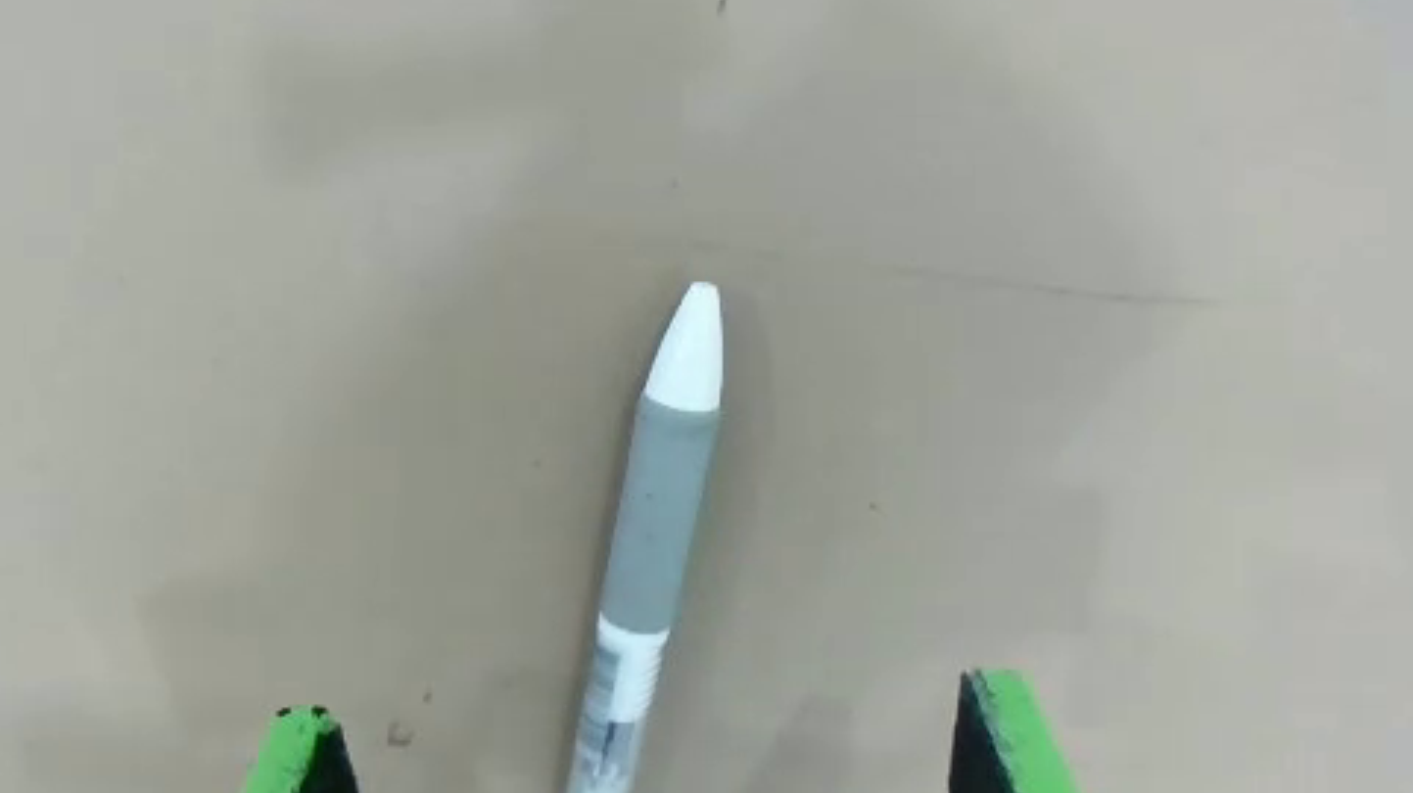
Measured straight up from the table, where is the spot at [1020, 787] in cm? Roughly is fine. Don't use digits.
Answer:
six centimetres
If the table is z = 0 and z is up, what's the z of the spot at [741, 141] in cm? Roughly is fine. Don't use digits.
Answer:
zero centimetres
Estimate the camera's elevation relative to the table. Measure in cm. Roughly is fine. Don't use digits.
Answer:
fourteen centimetres
